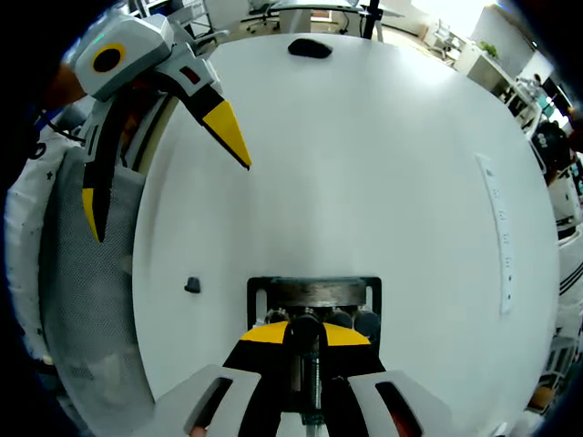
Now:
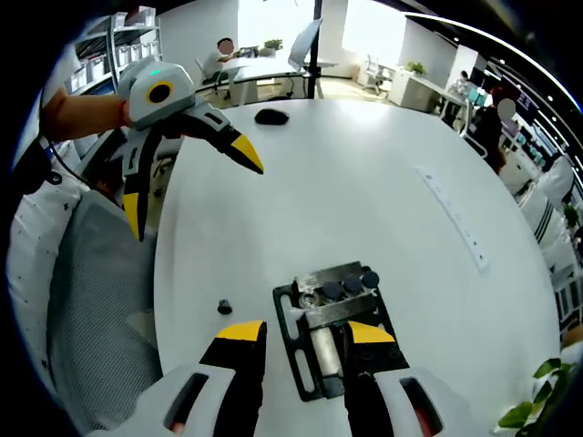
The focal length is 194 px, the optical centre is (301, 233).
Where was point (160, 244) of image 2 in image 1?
[145, 198]
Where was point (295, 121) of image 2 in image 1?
[339, 58]
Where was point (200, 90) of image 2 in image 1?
[247, 20]
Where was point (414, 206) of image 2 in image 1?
[464, 208]
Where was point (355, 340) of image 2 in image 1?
on the gripper
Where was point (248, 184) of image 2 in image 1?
[255, 128]
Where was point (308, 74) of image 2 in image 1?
[366, 12]
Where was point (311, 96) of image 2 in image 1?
[367, 37]
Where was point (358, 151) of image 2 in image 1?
[412, 112]
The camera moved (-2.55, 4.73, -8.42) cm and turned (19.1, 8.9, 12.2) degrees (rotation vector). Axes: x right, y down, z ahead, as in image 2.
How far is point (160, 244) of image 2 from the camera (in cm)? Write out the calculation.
Same point in image 1: (145, 198)
Lens distortion: too large to triangulate
Depth ≈ 26.3 cm
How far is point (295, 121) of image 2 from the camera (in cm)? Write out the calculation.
Same point in image 1: (339, 58)
Lens distortion: too large to triangulate
Depth ≈ 48.4 cm
